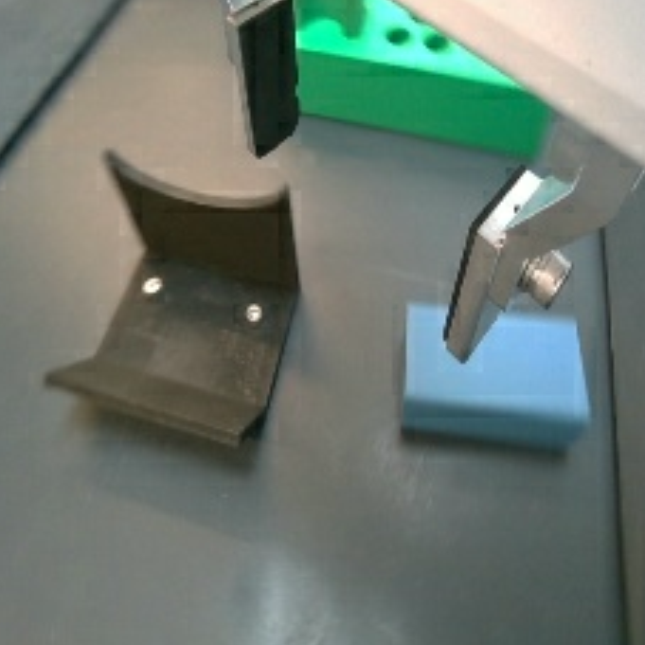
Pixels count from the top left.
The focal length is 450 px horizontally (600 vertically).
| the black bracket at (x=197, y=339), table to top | 6.2 centimetres |
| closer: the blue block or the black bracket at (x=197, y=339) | the blue block |
